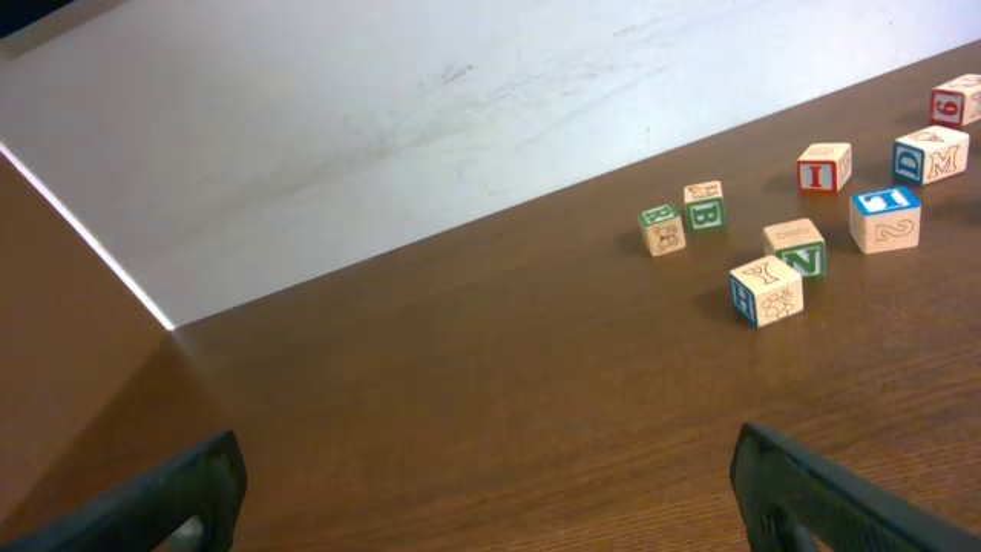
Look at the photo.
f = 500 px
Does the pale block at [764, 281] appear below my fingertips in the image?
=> no
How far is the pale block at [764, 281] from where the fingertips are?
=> 27.5 centimetres
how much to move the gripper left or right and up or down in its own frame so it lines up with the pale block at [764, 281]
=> right: 17.0 centimetres, down: 6.6 centimetres
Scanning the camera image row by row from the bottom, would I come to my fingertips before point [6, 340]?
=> yes
